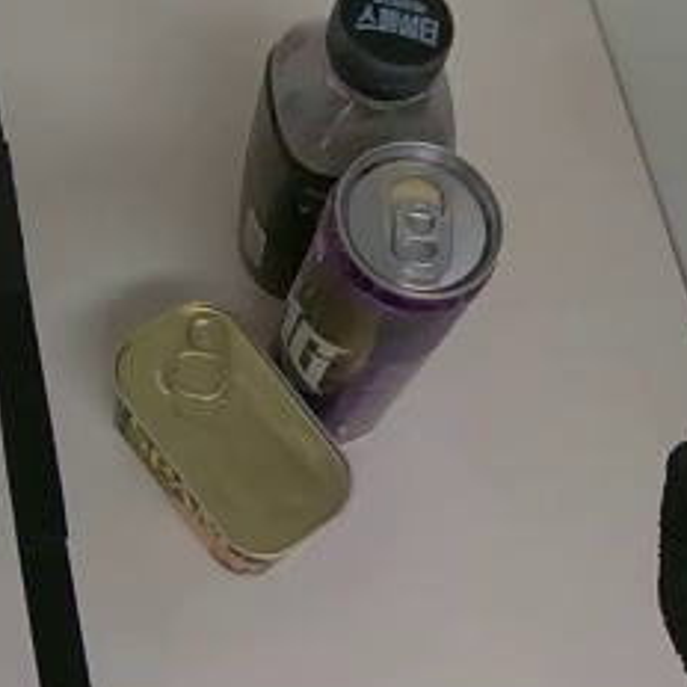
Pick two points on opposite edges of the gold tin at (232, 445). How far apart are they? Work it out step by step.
Real size ≈ 10.1 cm
Opposite edges: (142, 327), (304, 538)
Size in the image = √((304 − 142)² + (538 − 327)²) = 266 px
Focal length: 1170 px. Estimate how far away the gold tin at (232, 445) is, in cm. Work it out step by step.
Depth = focal length × real size ÷ size in the image = 1170 × 10.1 ÷ 266 = 44.4 cm
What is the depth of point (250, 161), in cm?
45.2
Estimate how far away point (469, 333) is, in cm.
52.7
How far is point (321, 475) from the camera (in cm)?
43.7
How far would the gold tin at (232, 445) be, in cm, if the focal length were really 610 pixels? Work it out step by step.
Depth = focal length × real size ÷ size in the image = 610 × 10.1 ÷ 266 = 23.2 cm
